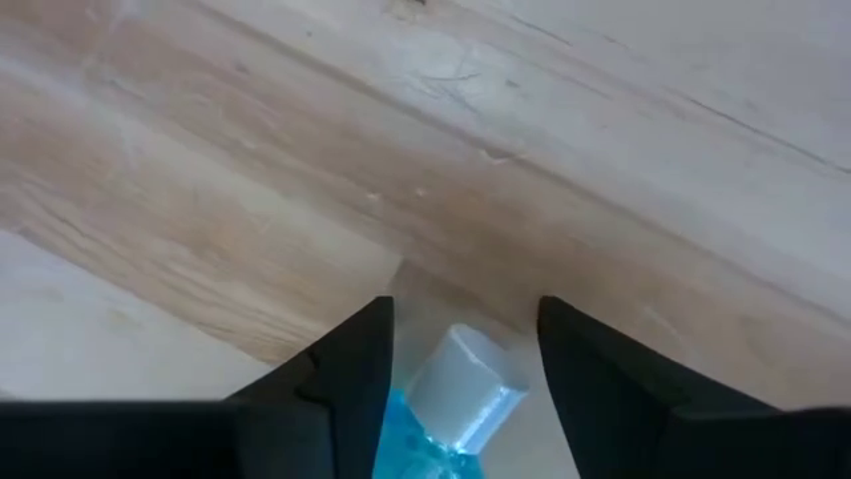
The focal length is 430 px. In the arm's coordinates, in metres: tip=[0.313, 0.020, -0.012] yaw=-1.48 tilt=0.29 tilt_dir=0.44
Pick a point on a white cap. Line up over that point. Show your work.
White cap: at (446, 399)
Going straight down, the gripper lands at: (465, 314)
Error right in the picture ≈ -0.004 m
Error up in the picture ≈ -0.016 m
Picture right, in the arm's axes = (cos(yaw), sin(yaw)) = (cos(-1.48), sin(-1.48)) = (0.091, -0.996)
Picture up, in the arm's axes = (-sin(yaw), cos(yaw)) = (0.996, 0.091)
Move = error right × picture right + error up × picture up = -0.004 × (0.091, -0.996) + (-0.016) × (0.996, 0.091) = (-0.016, 0.003) m
Goal = tip + move = (0.313, 0.020) + (-0.016, 0.003) = (0.297, 0.023) m
Distance to move = √((-0.016)² + 0.003²) = 0.016 m
Lined up already (within 0.02 m)? 0.016 < 0.02, so yes
